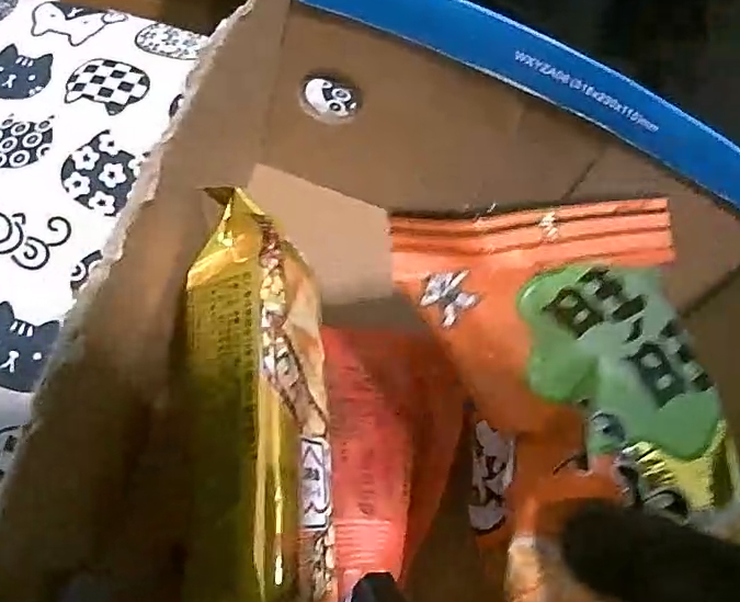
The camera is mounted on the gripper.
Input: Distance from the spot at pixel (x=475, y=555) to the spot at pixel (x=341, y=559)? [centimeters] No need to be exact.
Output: Somewhere around 7 centimeters.
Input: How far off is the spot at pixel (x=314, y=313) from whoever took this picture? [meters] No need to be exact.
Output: Roughly 0.18 meters.
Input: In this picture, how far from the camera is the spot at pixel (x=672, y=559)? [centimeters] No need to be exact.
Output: Somewhere near 11 centimeters.
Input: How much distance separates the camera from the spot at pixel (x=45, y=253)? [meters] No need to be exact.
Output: Close to 0.24 meters.
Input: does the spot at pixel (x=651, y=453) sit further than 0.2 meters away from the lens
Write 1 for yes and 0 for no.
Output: 0
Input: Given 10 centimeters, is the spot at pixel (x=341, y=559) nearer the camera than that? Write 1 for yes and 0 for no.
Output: 0
